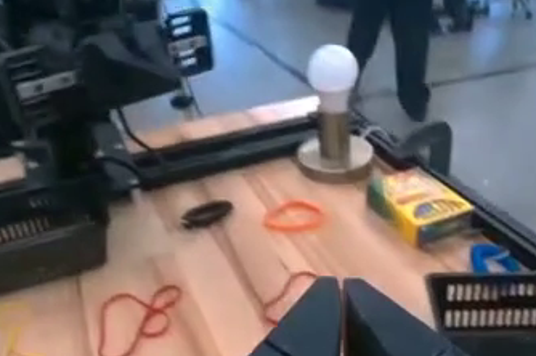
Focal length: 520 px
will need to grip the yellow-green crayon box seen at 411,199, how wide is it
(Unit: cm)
Close to 11.2 centimeters.
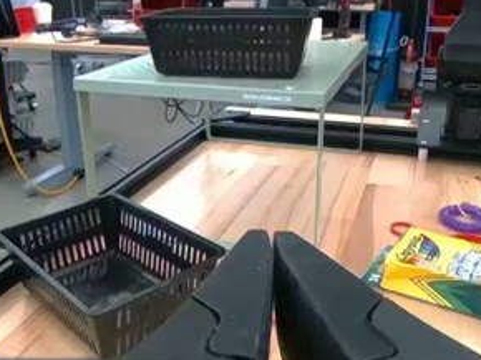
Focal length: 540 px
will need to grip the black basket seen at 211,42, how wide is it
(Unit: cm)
Close to 5.6 centimeters.
